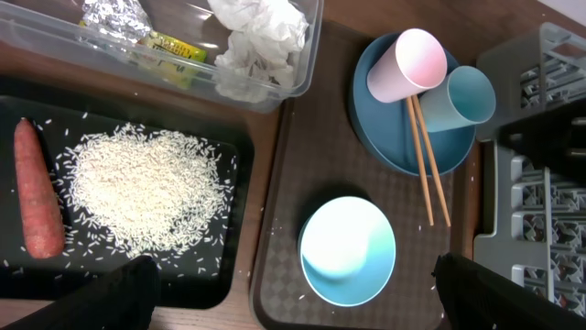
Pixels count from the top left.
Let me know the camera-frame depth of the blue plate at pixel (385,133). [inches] 16.6 inches.
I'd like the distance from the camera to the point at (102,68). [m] 0.318 meters.
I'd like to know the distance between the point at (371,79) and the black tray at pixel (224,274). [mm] 308 millimeters.
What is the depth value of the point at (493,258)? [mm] 419 millimeters.
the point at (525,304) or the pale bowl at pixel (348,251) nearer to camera The point at (525,304).
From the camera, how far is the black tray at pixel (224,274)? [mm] 327 millimeters.
